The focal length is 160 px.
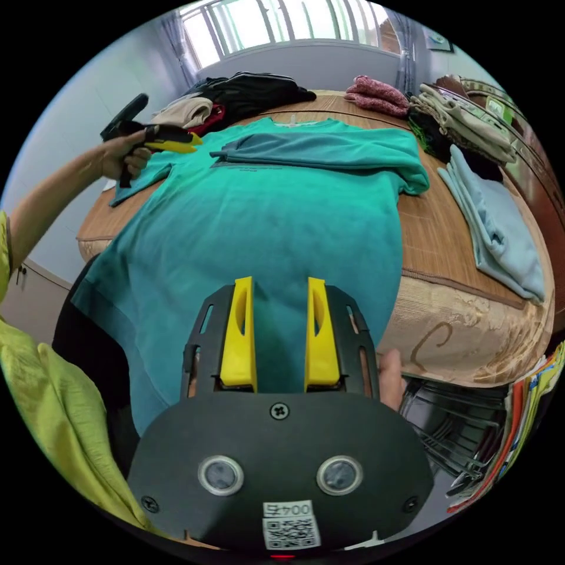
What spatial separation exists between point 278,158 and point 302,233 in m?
0.282

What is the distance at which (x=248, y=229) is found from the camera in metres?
0.279

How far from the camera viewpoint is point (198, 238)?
295mm

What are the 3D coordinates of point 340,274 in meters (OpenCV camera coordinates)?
(0.083, -0.015, 0.222)

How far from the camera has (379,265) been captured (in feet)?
0.704

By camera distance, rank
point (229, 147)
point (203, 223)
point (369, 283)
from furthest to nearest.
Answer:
point (229, 147), point (203, 223), point (369, 283)

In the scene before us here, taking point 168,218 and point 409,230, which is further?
point 168,218

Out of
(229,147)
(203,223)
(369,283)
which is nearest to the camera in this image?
(369,283)

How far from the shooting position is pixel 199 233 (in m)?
0.299

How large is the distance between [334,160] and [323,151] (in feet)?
0.245

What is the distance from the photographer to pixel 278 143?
0.402 metres

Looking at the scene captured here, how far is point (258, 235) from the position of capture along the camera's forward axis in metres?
0.270

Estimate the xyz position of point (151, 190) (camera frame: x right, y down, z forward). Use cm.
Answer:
(-53.4, -38.6, 47.5)

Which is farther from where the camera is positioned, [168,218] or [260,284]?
[168,218]

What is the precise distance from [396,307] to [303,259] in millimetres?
162

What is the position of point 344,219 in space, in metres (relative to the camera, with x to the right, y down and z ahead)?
(0.109, -0.114, 0.258)

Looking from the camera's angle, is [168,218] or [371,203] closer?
[371,203]

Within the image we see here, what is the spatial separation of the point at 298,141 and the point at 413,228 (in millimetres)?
417

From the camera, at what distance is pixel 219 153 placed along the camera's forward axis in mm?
418

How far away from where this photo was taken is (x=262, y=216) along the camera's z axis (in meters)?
0.287

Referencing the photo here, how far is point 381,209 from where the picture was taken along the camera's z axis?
24.4 centimetres

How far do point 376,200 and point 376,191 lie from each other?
28 mm

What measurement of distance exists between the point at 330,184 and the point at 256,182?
171mm
